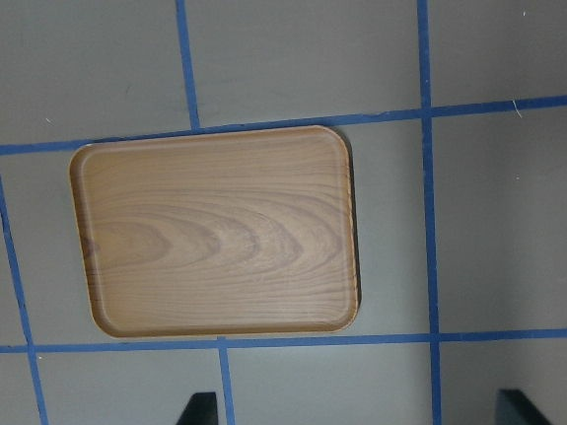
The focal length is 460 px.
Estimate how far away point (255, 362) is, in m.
0.53
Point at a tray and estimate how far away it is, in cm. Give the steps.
Position in the image: (213, 234)
Endpoints: (82, 248), (352, 226)
Apparent size = √((352 - 82)² + (248 - 226)²) = 271 px
Physical size ≈ 30.7 cm
Depth = focal length · physical size / apparent size = 460 · 30.7 / 271 = 52.1 cm
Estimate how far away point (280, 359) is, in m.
0.52
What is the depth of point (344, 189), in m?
0.48
